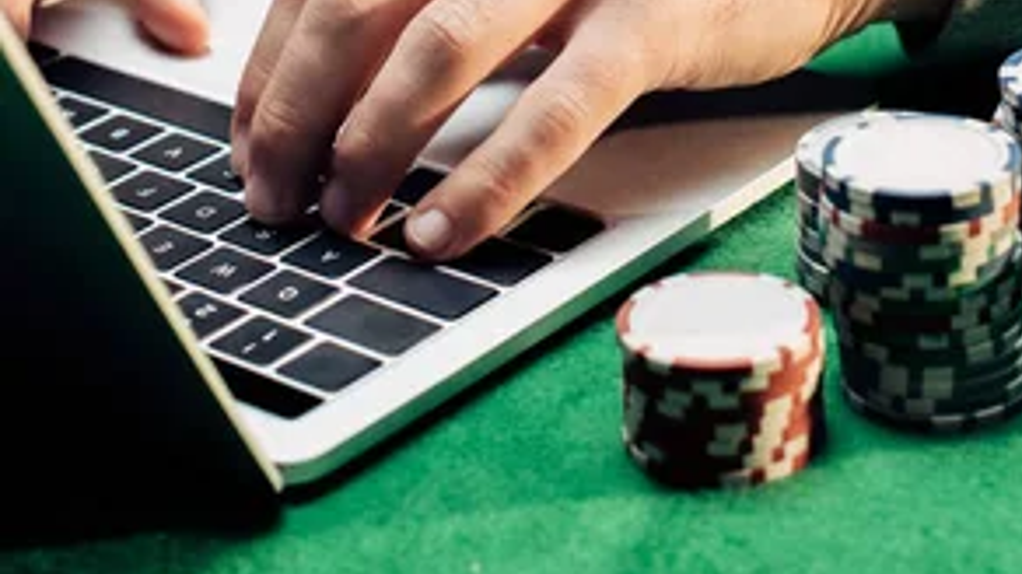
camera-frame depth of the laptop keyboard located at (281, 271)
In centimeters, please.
roughly 75.5 cm
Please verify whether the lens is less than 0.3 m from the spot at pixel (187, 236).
no
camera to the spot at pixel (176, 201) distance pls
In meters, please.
roughly 0.789 m
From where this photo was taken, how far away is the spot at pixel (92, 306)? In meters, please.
roughly 0.655 m
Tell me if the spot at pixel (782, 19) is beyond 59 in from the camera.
no
